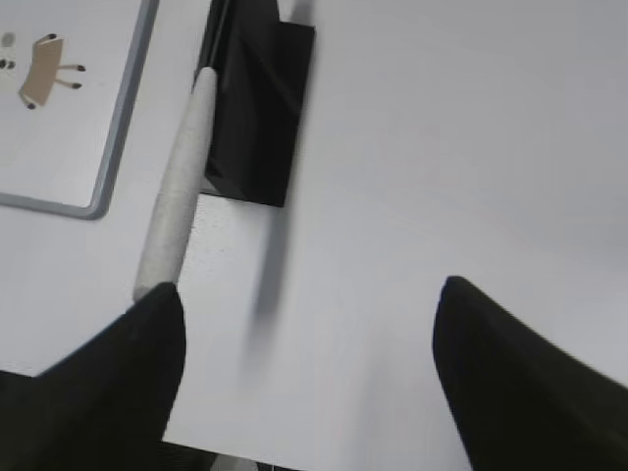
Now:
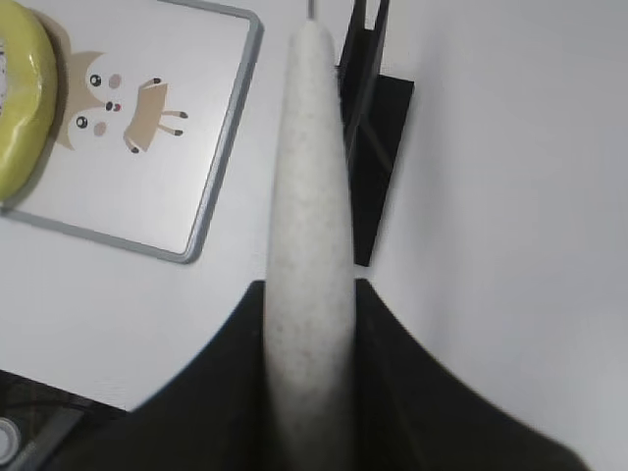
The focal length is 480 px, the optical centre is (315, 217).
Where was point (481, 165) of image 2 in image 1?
[385, 101]
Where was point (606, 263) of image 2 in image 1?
[508, 185]
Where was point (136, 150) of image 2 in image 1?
[32, 106]
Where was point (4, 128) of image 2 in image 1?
out of view
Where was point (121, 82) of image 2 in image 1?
[14, 40]
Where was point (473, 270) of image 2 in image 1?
[385, 202]
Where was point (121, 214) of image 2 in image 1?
[18, 173]
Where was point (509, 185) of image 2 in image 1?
[413, 119]
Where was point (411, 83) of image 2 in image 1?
[312, 29]
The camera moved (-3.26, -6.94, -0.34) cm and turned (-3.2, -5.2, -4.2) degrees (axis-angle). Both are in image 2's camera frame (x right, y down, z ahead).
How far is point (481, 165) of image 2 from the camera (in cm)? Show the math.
In image 1: (385, 101)
Lens distortion: small
With the camera's turn undone = (385, 101) rotated by (3.2, 5.2, 4.2) degrees = (441, 77)
Disparity in y = 77 − 165 = -88 px
Pixels from centre = 77 − 217 = -140 px
Depth = (focal length × move down − pixels from centre × move ahead) ÷ disparity = (480 × (-6.94) − (-140) × (-0.34)) ÷ (-88) = (-3331.2 − 47.6) ÷ (-88) = -3378.8 ÷ (-88) = 38.4 cm
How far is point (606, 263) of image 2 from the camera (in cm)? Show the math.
In image 1: (508, 185)
Lens distortion: small
With the camera's turn undone = (508, 185) rotated by (3.2, 5.2, 4.2) degrees = (565, 173)
Disparity in y = 173 − 263 = -90 px
Pixels from centre = 173 − 217 = -44 px
Depth = (focal length × move down − pixels from centre × move ahead) ÷ disparity = (480 × (-6.94) − (-44) × (-0.34)) ÷ (-90) = (-3331.2 − 14.96) ÷ (-90) = -3346.16 ÷ (-90) = 37.2 cm
